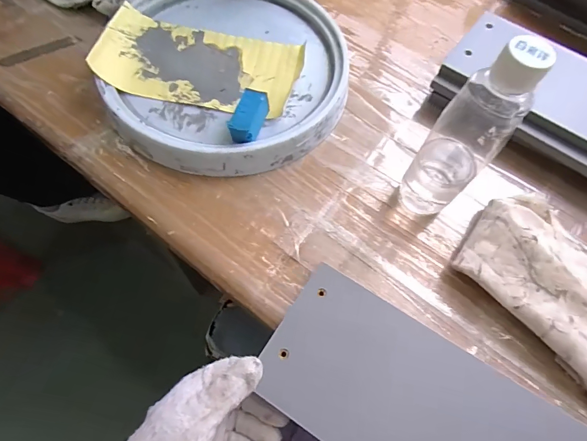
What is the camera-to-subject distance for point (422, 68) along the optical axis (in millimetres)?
492

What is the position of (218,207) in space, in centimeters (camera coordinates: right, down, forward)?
(-7.9, -1.4, 38.0)

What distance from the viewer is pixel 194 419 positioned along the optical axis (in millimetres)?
266

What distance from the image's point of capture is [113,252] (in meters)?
1.109

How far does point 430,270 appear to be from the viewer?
1.211 feet

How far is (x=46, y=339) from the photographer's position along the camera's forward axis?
1.044m

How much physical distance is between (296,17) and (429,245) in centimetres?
34.9

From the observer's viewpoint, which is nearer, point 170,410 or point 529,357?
point 170,410

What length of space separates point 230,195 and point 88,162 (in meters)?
0.159

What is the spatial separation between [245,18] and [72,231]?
2.753 feet

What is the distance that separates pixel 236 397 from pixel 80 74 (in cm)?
43.0

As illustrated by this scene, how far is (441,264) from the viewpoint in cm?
37.2

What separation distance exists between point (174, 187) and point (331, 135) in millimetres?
192

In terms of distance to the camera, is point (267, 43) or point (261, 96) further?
point (267, 43)

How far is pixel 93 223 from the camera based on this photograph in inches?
41.14

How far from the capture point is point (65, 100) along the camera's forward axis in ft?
1.412

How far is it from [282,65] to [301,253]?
238 millimetres

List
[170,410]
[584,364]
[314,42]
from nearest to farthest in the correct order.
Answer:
[170,410], [584,364], [314,42]

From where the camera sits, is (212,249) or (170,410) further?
(212,249)

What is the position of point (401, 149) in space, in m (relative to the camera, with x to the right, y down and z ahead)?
(0.128, -0.084, 0.432)

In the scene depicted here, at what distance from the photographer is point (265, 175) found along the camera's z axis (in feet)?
1.328

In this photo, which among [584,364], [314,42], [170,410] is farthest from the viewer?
[314,42]

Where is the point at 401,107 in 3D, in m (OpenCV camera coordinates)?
(0.137, -0.143, 0.458)
